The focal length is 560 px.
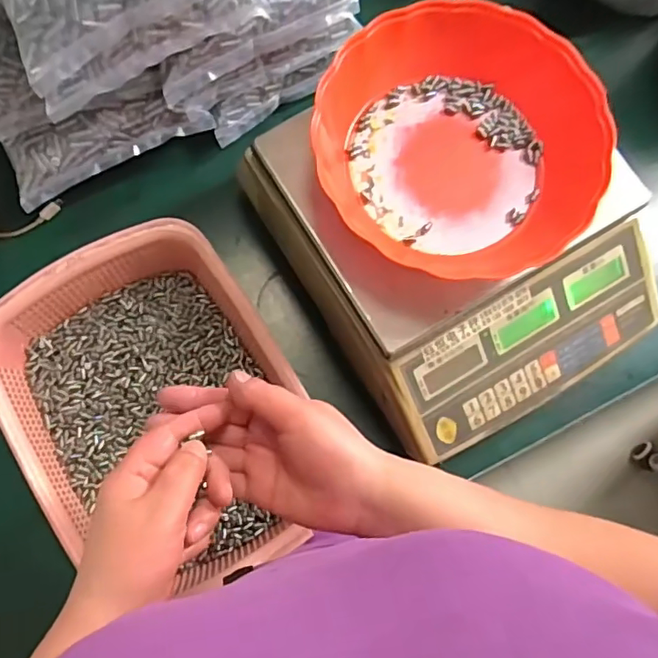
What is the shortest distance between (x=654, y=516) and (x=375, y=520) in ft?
4.132

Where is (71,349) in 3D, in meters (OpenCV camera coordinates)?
(-0.231, 0.019, 0.480)

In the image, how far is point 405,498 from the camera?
12.35 inches

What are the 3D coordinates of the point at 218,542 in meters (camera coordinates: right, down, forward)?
(-0.094, 0.182, 0.454)

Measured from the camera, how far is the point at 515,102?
18.83 inches

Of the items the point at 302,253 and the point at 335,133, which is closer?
the point at 335,133

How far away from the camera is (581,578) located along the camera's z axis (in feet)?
0.707

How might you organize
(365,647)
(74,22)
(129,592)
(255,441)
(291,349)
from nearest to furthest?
(365,647) < (129,592) < (255,441) < (74,22) < (291,349)

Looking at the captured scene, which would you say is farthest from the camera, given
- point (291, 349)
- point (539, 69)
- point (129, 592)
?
point (291, 349)

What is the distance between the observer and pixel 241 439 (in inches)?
13.68

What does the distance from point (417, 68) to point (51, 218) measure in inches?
13.93

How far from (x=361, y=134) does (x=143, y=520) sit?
1.099ft

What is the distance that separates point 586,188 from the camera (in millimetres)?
434

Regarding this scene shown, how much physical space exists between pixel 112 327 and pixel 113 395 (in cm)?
6.1

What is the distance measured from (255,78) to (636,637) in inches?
20.32

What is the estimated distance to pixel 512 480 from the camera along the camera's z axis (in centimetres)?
123.4

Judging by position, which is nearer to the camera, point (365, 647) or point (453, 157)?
point (365, 647)

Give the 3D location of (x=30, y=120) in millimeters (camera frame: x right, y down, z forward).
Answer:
(-247, -171, 457)

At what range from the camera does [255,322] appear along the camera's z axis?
0.464 meters

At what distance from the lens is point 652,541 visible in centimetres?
30.5

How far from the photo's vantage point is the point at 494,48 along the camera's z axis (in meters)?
0.469

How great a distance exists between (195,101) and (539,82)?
28.9 centimetres

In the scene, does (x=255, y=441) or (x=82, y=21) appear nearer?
(x=255, y=441)
